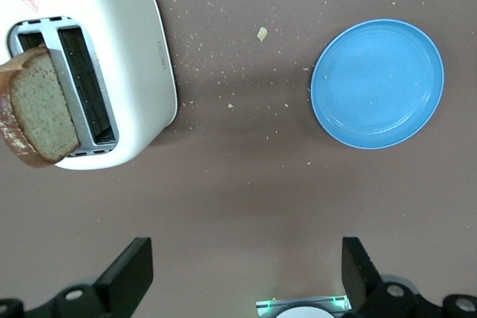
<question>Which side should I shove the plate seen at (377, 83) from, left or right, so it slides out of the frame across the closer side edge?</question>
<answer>left</answer>
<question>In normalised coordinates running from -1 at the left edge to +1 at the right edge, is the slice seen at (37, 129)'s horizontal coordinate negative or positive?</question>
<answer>negative</answer>
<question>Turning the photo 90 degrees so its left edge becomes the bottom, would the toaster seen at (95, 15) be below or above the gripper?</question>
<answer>below</answer>
